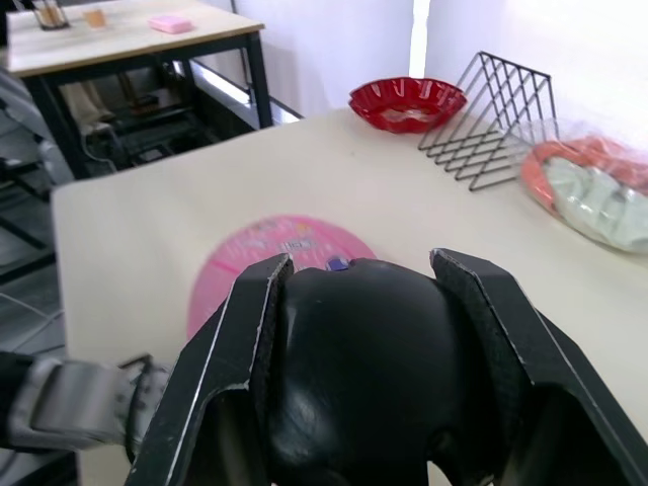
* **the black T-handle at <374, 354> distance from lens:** 6.6 cm.
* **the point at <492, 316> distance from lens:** 6.6 cm.
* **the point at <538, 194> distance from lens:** 56.3 cm.
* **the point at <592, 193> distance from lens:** 51.7 cm.
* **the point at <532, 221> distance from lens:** 55.3 cm.
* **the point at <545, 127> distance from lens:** 62.9 cm.
